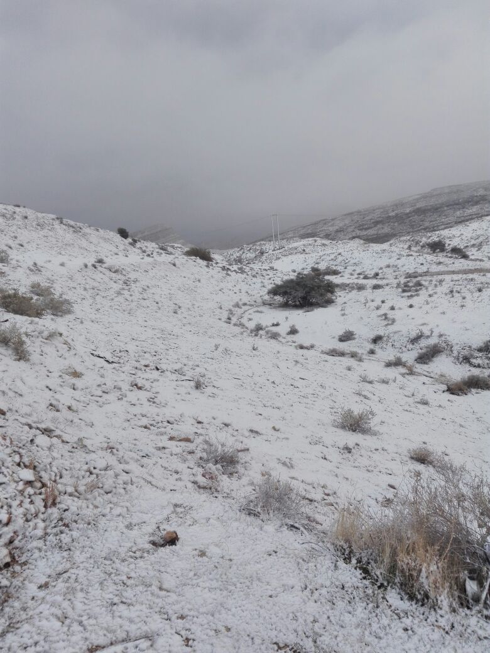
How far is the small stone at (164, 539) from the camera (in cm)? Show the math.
Endpoints: (149, 542), (179, 537)
Actual size ≈ 22.6 cm
Size in pixels = sqrt((179 - 149)^2 + (542 - 537)^2) = 30 px
Focal length ≈ 310 px
Depth = focal length * actual size / size in pixels = 310 * 22.6 / 30 = 233.5 cm
